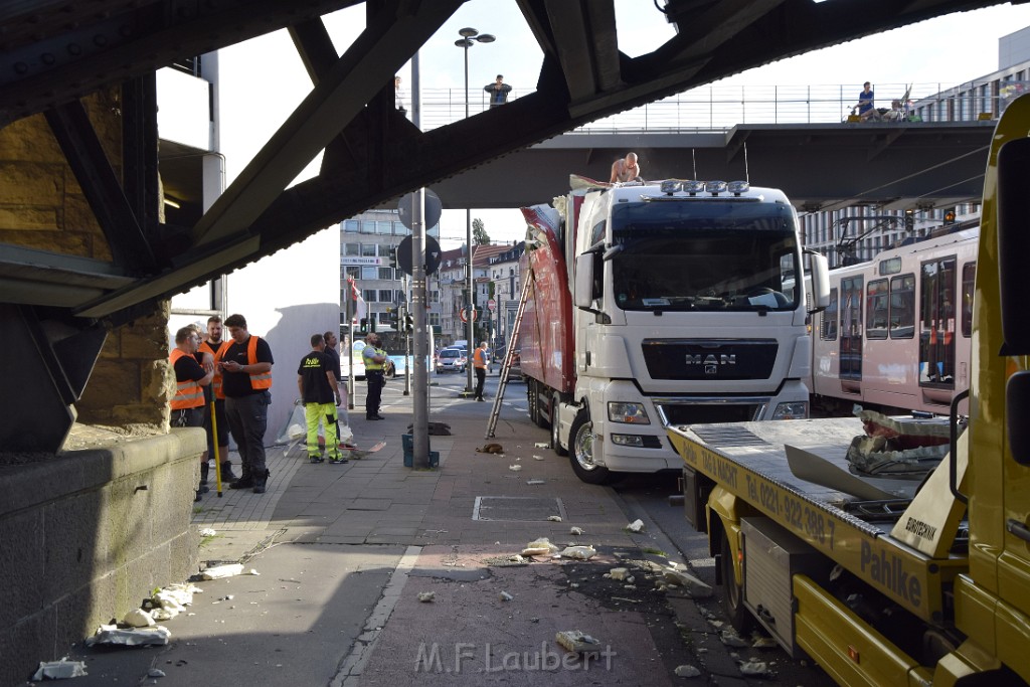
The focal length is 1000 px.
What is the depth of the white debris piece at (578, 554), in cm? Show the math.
Endpoints: (560, 553), (596, 553)
Actual size ~ 26.7 cm
Size in the image = 596 - 560 = 36 px
Depth = focal length * actual size / size in the image = 1000 * 26.7 / 36 = 741.7 cm
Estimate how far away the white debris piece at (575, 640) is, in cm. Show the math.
Endpoints: (556, 642), (598, 641)
Actual size ~ 22.1 cm
Size in the image = sqrt((598 - 556)**2 + (642 - 641)**2) = 42 px
Depth = focal length * actual size / size in the image = 1000 * 22.1 / 42 = 526.2 cm
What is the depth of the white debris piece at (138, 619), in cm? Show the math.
Endpoints: (121, 620), (155, 621)
Actual size ~ 18.6 cm
Size in the image = sqrt((155 - 121)**2 + (621 - 620)**2) = 34 px
Depth = focal length * actual size / size in the image = 1000 * 18.6 / 34 = 547.1 cm
